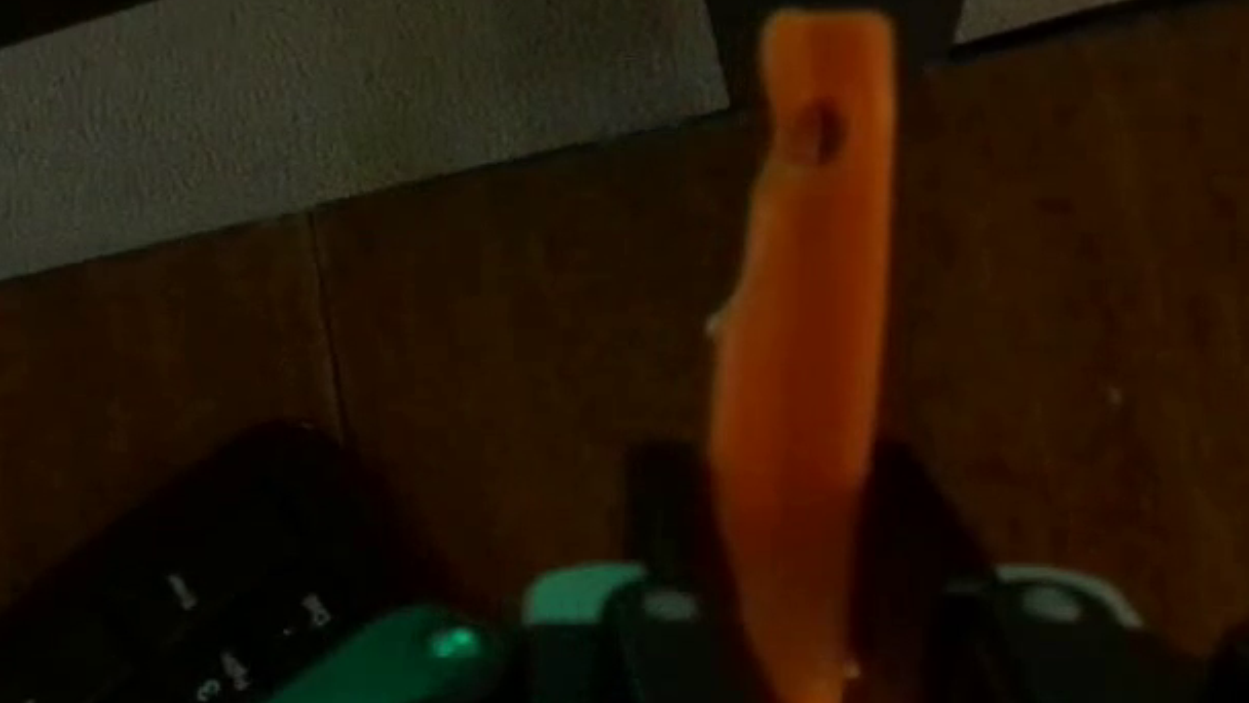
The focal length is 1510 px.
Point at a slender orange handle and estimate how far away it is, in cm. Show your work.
Pixel: (796, 401)
Endpoints: (718, 366), (880, 381)
Apparent span = sqrt((880 - 718)^2 + (381 - 366)^2) = 163 px
Actual span ≈ 1.7 cm
Depth = focal length * actual span / apparent span = 1510 * 1.7 / 163 = 15.7 cm
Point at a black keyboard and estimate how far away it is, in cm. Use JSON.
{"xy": [247, 566], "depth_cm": 29.9}
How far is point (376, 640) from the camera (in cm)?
12.1
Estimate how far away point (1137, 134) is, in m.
0.280
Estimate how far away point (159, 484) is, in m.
0.322
